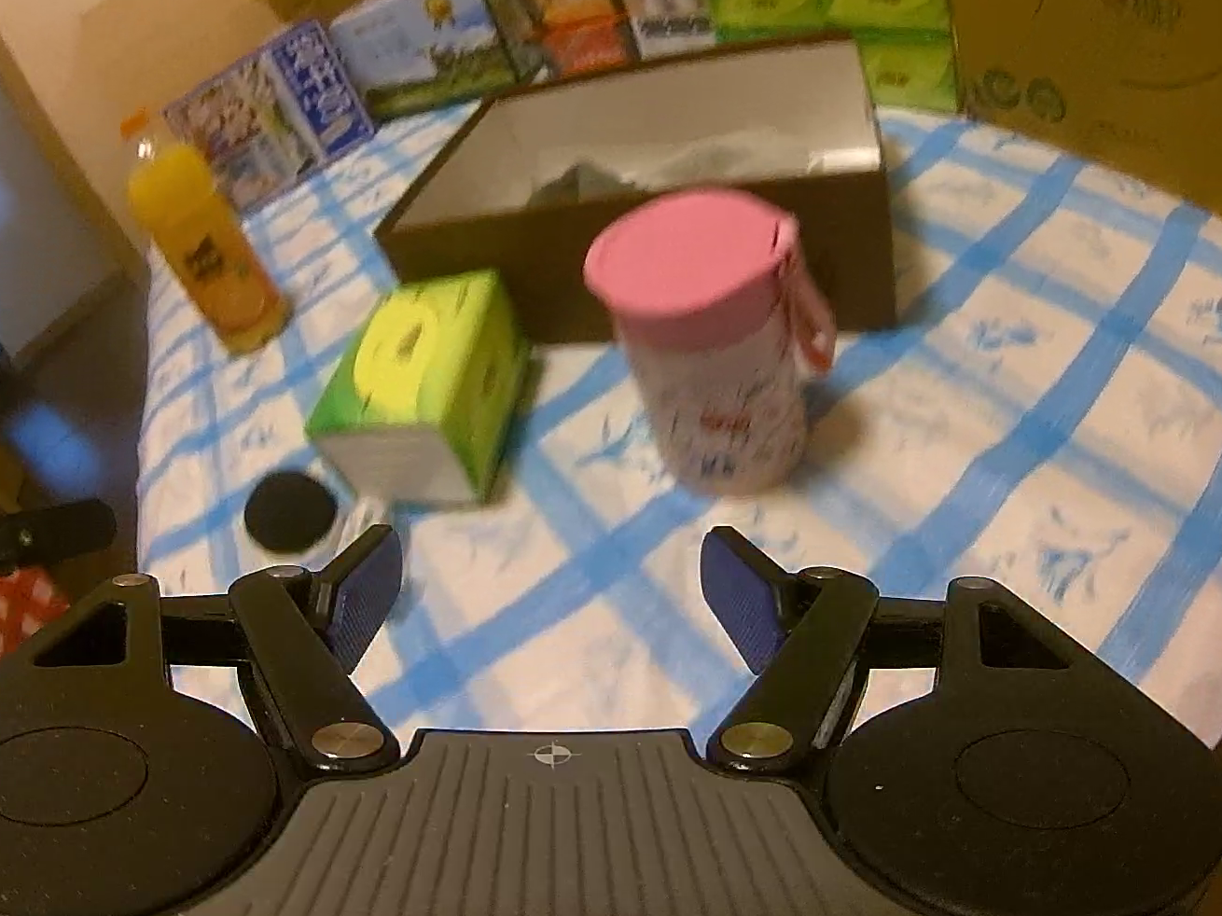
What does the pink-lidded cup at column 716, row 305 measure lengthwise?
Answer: Approximately 15.8 cm.
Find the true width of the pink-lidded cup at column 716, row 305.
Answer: It measures about 9.6 cm.
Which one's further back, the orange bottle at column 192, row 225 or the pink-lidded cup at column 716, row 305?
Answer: The orange bottle is more distant.
